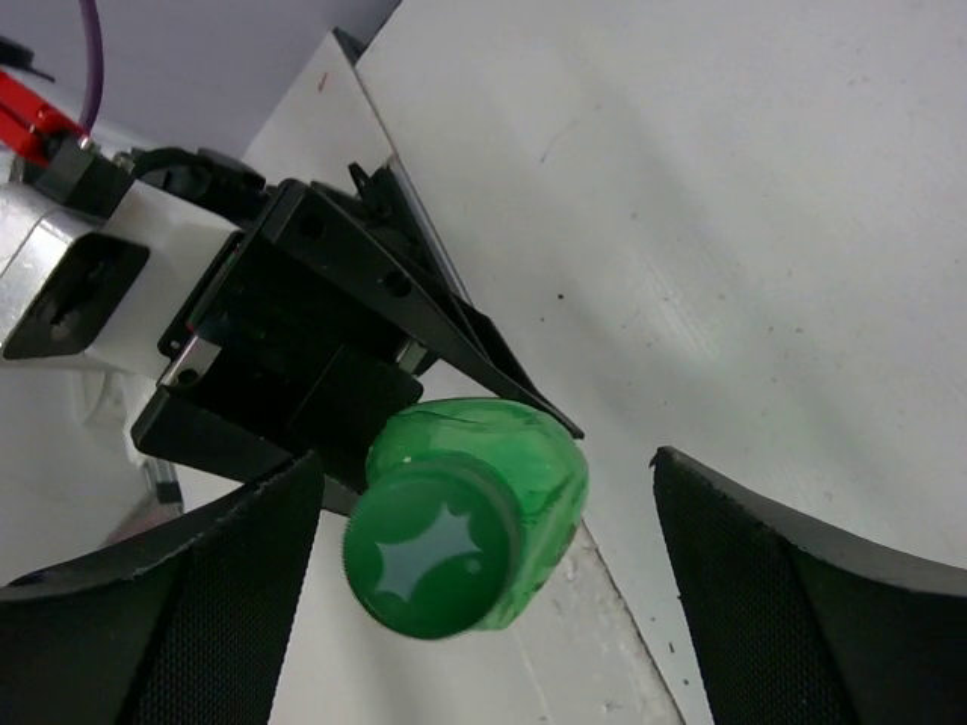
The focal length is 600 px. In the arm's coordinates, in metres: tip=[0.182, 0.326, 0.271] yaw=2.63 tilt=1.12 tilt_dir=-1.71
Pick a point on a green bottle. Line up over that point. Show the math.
Green bottle: at (464, 521)
Spot straight below the gripper: (524, 443)
Gap right in the picture ≈ 0.019 m (measured in the arm's xy plane; from this camera angle, the point appears left of the landing spot)
Gap up in the picture ≈ -0.014 m
Picture right, in the arm's axes = (cos(yaw), sin(yaw)) = (cos(2.63), sin(2.63)) = (-0.872, 0.490)
Picture up, in the arm's axes = (-sin(yaw), cos(yaw)) = (-0.490, -0.872)
Move = gap right · picture right + gap up · picture up = 0.019 · (-0.872, 0.490) + (-0.014) · (-0.490, -0.872) = (-0.010, 0.022) m
New position = tip + move = (0.182, 0.326) + (-0.010, 0.022) = (0.172, 0.348) m
Distance to move = √((-0.010)² + 0.022²) = 0.024 m
Already lined up (within 0.02 m)? 0.024 ≥ 0.02, so no
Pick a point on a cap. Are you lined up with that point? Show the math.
Cap: at (434, 532)
Spot straight below the gripper: (524, 443)
Gap right in the picture ≈ 0.016 m (measured in the arm's xy plane; from this camera angle, the point appears left of the landing spot)
Gap up in the picture ≈ -0.015 m
Picture right, in the arm's axes = (cos(yaw), sin(yaw)) = (cos(2.63), sin(2.63)) = (-0.872, 0.490)
Picture up, in the arm's axes = (-sin(yaw), cos(yaw)) = (-0.490, -0.872)
Move = gap right · picture right + gap up · picture up = 0.016 · (-0.872, 0.490) + (-0.015) · (-0.490, -0.872) = (-0.007, 0.021) m
New position = tip + move = (0.182, 0.326) + (-0.007, 0.021) = (0.175, 0.347) m
Distance to move = √((-0.007)² + 0.021²) = 0.022 m
Lined up (within 0.02 m)? 0.022 ≥ 0.02, so no
